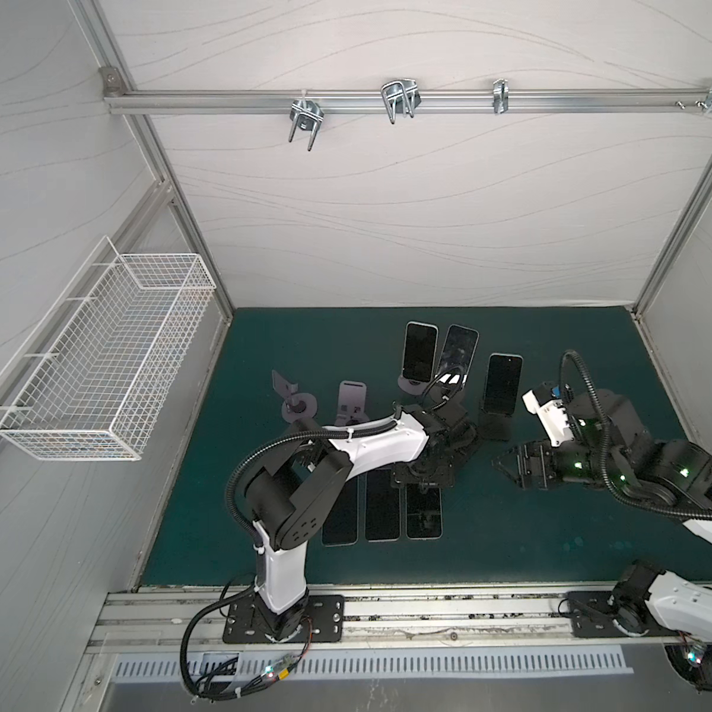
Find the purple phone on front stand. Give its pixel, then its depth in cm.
(382, 502), 87.0 cm
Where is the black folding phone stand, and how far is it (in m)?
(455, 458), 0.919 m
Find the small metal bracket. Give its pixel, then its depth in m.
(501, 99), 0.803 m
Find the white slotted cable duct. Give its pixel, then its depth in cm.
(152, 670), 70.5 cm
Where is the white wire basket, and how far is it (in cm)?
(89, 381), 68.9 cm
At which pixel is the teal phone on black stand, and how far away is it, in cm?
(505, 374), 92.2 cm
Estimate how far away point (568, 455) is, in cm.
59.1
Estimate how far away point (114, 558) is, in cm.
79.3
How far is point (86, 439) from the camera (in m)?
0.562
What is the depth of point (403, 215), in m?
1.031
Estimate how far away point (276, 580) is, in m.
0.576
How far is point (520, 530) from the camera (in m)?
0.840
